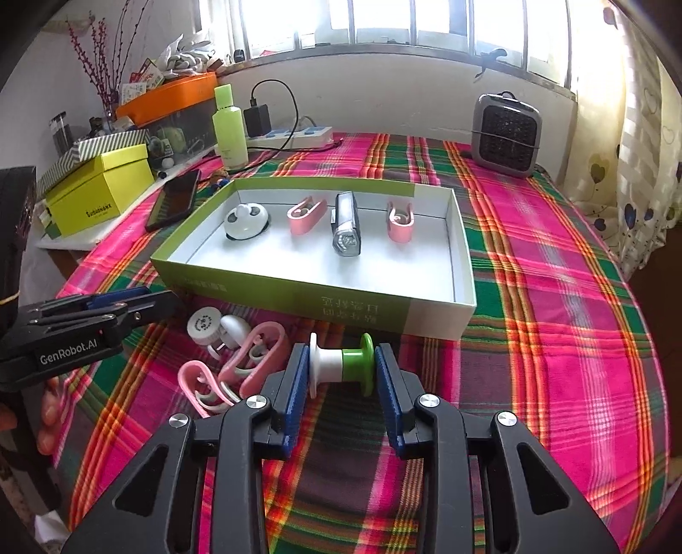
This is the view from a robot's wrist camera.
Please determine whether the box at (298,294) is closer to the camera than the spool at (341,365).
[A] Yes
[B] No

B

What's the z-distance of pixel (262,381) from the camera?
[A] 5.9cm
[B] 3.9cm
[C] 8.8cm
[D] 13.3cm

D

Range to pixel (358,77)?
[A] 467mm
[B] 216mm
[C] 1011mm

A

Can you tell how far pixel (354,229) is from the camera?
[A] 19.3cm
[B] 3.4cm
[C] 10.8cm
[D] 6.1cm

A

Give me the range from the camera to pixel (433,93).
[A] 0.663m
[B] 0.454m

B

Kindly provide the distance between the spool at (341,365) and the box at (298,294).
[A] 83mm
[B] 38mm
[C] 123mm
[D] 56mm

D

